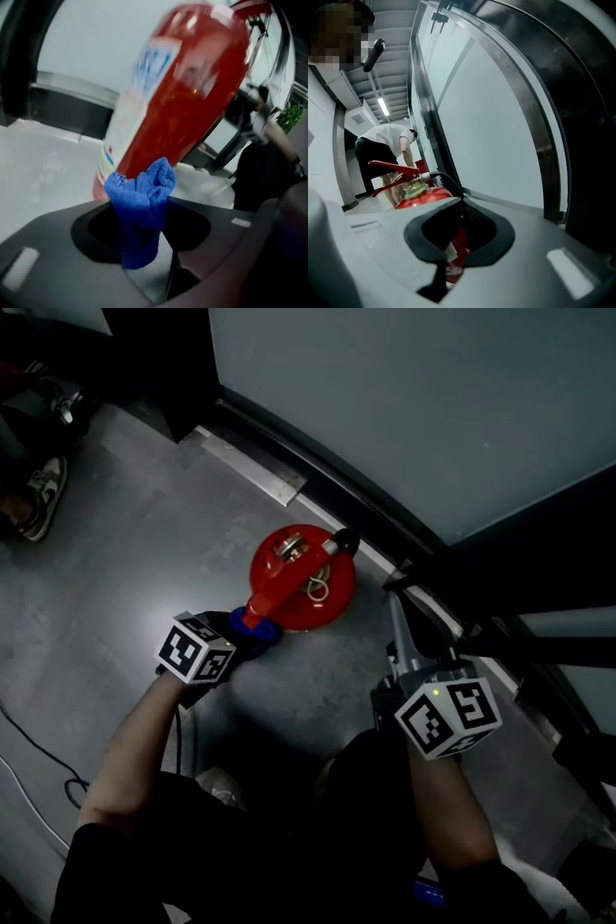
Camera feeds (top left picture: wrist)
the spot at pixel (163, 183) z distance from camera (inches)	3.6
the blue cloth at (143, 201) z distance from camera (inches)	2.9
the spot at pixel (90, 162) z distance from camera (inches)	11.1
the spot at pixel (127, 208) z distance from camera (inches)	2.8
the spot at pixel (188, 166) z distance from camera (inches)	32.7
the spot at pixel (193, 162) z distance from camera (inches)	32.5
